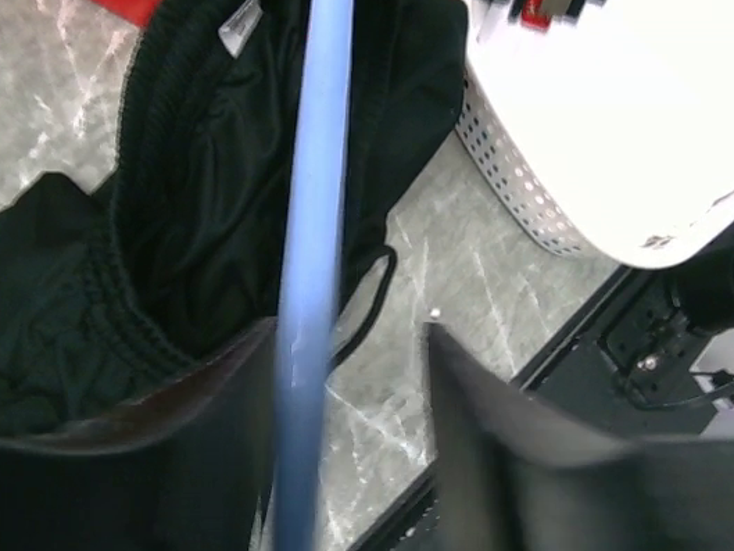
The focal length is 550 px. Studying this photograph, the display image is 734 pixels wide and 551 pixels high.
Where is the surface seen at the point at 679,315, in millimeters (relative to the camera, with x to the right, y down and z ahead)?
(247, 32, 423)

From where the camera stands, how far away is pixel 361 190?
286mm

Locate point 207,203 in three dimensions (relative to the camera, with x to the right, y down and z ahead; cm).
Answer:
(-8.0, -3.6, 27.2)

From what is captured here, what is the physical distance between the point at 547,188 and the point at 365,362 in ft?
0.524

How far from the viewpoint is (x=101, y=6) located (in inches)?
13.95

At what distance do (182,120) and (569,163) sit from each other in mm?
274

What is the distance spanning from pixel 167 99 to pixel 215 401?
0.201 meters

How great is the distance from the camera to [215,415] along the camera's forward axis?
0.295 ft

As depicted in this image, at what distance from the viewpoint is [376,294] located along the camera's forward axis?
37.0 centimetres

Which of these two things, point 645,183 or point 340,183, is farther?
point 645,183

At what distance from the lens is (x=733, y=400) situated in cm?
43.4

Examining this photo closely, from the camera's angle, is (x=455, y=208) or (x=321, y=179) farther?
(x=455, y=208)

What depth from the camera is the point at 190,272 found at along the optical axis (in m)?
0.277

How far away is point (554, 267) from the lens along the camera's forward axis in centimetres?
41.8

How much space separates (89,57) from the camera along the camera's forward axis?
346mm

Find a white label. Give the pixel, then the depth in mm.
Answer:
(243, 24), 278 mm

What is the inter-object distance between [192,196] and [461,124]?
0.685 ft

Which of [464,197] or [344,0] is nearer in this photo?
[344,0]
